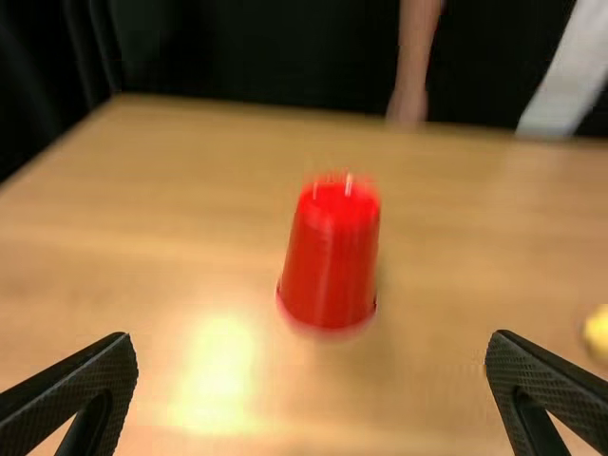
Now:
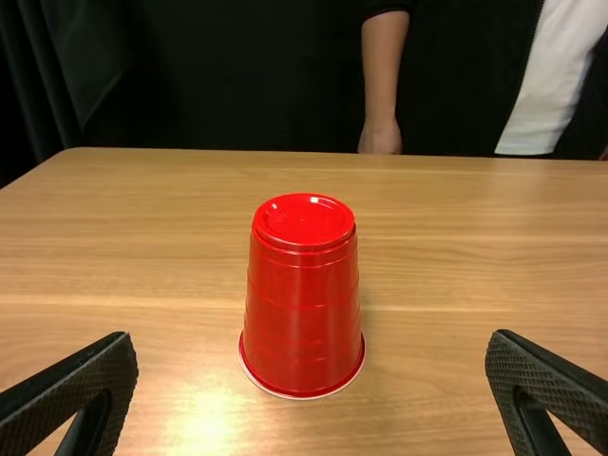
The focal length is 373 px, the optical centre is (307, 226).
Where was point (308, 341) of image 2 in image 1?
[333, 301]
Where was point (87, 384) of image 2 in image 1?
on the gripper
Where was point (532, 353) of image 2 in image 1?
on the gripper
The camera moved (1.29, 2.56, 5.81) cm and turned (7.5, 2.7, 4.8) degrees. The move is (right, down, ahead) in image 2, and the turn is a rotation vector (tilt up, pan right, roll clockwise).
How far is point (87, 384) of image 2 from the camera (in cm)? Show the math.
Match in image 1: it moves with the camera, so can't triangulate
Estimated depth ≈ 6.5 cm
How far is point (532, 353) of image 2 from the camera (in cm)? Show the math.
Match in image 1: it moves with the camera, so can't triangulate
Estimated depth ≈ 7.0 cm
